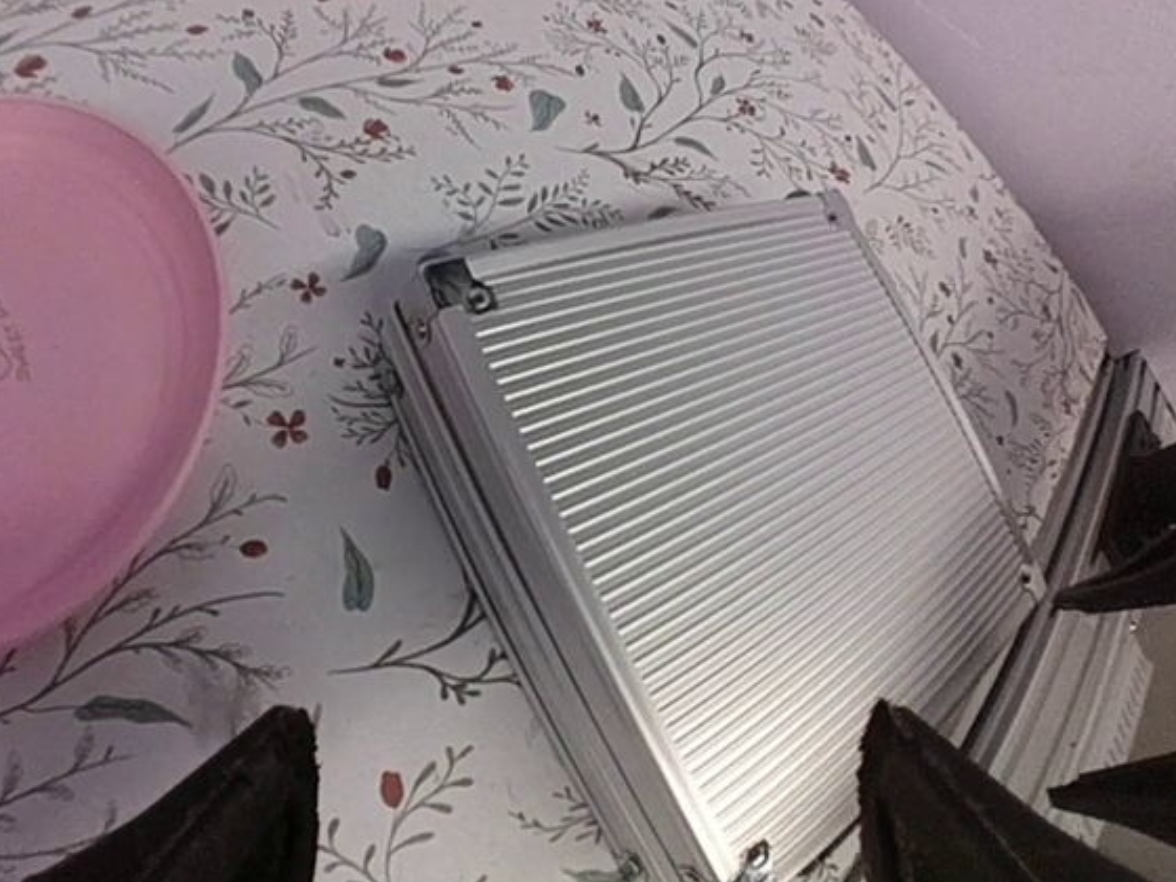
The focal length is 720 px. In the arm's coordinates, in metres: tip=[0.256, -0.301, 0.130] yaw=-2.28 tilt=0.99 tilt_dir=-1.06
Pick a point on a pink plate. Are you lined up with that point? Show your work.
Pink plate: pixel (72, 282)
Spot straight below the gripper: (396, 729)
Gap right in the image ~ -0.131 m
Gap up in the image ~ 0.126 m
Image right, in the arm's axes = (cos(yaw), sin(yaw)) = (cos(-2.28), sin(-2.28)) = (-0.651, -0.759)
Image up, in the arm's axes = (-sin(yaw), cos(yaw)) = (0.759, -0.651)
Move = gap right * image right + gap up * image up = -0.131 * (-0.651, -0.759) + 0.126 * (0.759, -0.651) = (0.181, 0.017) m
Goal = tip + move = (0.256, -0.301) + (0.181, 0.017) = (0.437, -0.284) m
Distance to move = sqrt(0.181**2 + 0.017**2) = 0.182 m
Lined up (within 0.02 m)? 0.182 >= 0.02, so no
